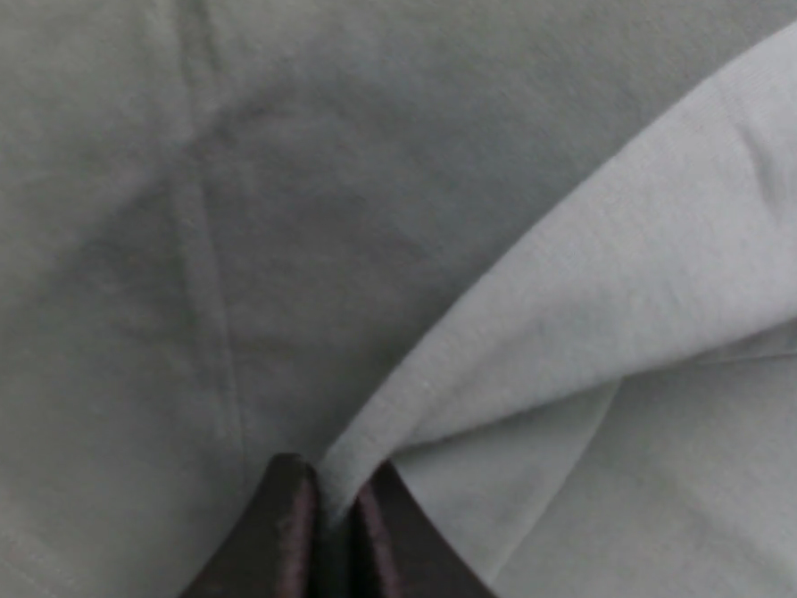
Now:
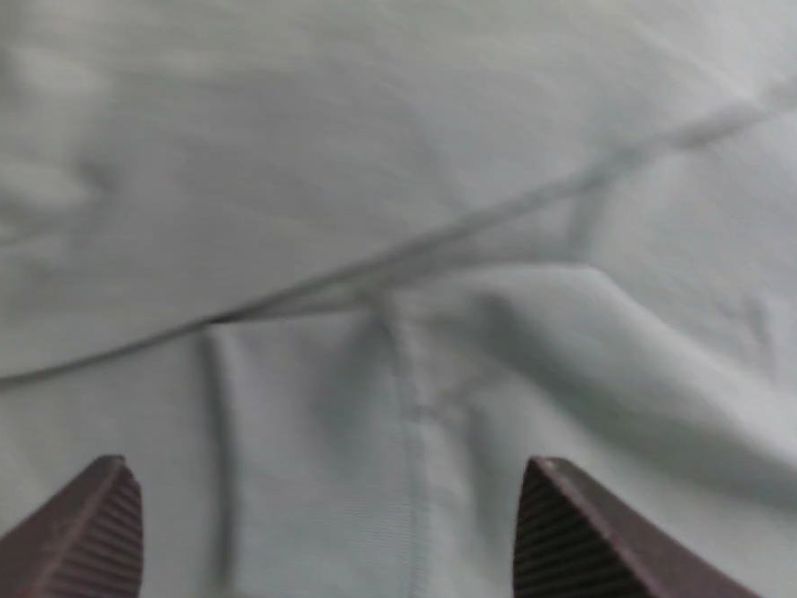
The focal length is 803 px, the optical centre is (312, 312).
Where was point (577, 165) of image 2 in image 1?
out of view
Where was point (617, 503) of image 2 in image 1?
on the gripper
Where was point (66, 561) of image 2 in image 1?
on the gripper
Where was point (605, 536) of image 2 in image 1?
on the gripper
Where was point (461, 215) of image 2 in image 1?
out of view
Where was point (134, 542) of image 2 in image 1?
on the gripper
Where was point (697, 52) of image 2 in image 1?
out of view
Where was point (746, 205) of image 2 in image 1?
out of view
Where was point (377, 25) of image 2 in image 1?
out of view
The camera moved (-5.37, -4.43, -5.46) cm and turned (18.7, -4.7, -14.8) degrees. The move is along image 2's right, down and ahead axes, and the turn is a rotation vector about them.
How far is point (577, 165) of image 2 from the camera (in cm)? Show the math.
Match in image 1: out of view, so can't triangulate
Estimated depth ≈ 24.2 cm
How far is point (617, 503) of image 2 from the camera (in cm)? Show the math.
Match in image 1: it moves with the camera, so can't triangulate
Estimated depth ≈ 9.8 cm
